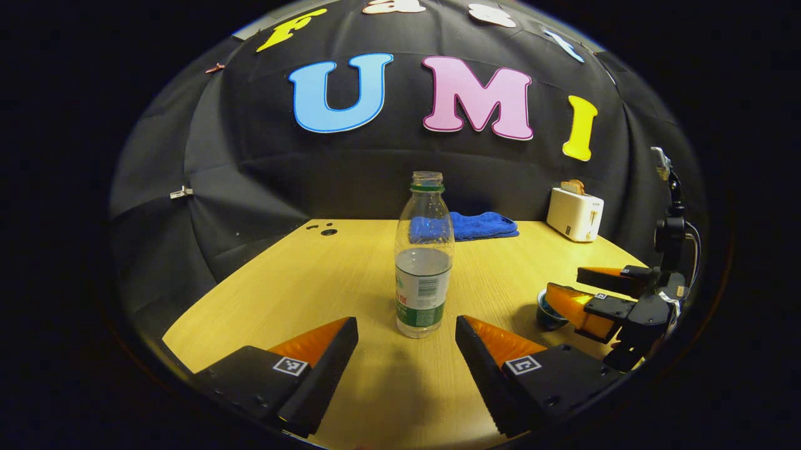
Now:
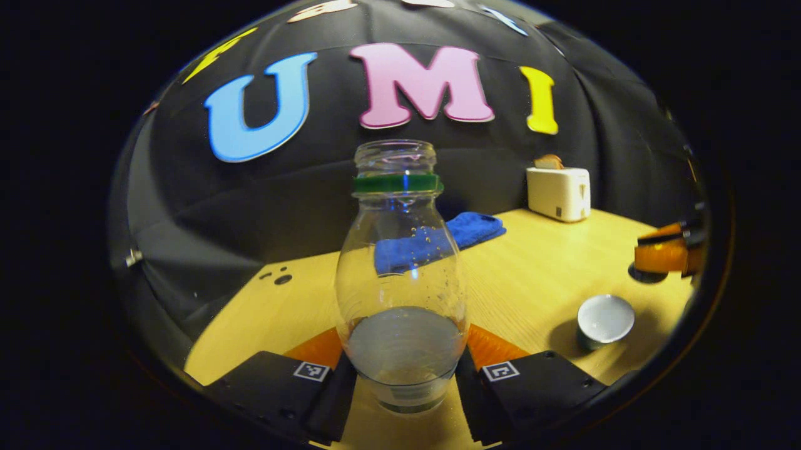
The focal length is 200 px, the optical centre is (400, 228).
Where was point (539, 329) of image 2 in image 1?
[514, 304]
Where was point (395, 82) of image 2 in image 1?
[456, 95]
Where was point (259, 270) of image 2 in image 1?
[306, 222]
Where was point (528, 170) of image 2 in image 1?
[554, 189]
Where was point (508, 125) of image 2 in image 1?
[544, 147]
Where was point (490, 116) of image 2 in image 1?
[530, 136]
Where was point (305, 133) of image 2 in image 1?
[377, 122]
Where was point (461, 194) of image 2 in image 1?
[491, 196]
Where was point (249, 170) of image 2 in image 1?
[324, 140]
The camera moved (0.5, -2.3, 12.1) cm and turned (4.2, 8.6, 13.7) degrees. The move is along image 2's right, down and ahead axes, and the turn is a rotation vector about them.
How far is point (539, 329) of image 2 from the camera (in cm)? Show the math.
Same point in image 1: (514, 304)
Lens distortion: too large to triangulate
Depth ≈ 17.1 cm
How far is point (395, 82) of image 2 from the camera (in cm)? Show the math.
Same point in image 1: (456, 95)
Lens distortion: too large to triangulate
Depth ≈ 35.0 cm
